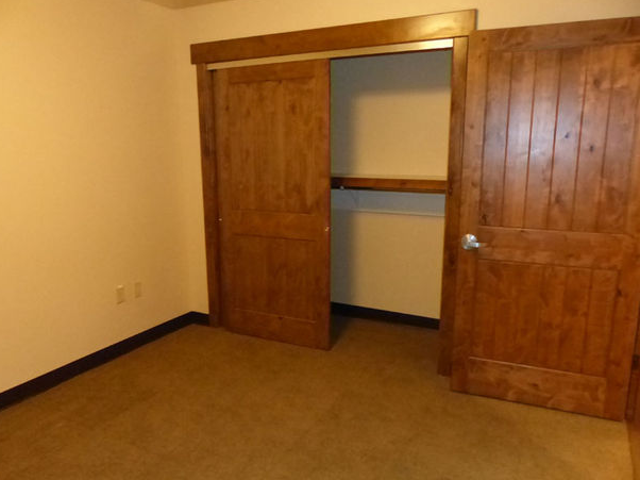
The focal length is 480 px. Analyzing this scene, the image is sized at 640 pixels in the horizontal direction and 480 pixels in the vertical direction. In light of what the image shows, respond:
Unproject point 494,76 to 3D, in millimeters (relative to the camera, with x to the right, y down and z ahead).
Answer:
(914, -855, 2512)

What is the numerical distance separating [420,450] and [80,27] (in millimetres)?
3088

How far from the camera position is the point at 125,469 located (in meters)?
2.18

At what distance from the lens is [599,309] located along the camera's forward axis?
2529 mm

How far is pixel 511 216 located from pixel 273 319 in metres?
1.88

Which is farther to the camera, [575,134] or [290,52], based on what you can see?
[290,52]

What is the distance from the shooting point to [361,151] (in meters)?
4.02

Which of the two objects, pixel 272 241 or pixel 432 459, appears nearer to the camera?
pixel 432 459

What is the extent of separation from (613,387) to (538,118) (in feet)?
4.87

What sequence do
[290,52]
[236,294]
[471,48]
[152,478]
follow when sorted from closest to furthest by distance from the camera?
[152,478] → [471,48] → [290,52] → [236,294]

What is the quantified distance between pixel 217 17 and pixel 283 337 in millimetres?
2378

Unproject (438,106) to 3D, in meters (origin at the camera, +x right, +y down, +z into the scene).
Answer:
(0.91, -1.02, 3.67)

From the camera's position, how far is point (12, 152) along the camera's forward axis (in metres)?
2.61

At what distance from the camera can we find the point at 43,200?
2792 millimetres

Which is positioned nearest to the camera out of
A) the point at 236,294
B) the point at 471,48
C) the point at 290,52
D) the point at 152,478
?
the point at 152,478

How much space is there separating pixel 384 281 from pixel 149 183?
80.6 inches

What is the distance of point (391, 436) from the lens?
2440 millimetres

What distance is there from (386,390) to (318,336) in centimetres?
73

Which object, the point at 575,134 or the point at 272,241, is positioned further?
the point at 272,241

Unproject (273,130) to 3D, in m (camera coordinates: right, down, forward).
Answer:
(-0.33, -0.77, 3.37)

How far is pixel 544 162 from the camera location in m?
2.49

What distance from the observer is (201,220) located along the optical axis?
12.5ft

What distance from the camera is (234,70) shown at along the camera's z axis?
11.2ft
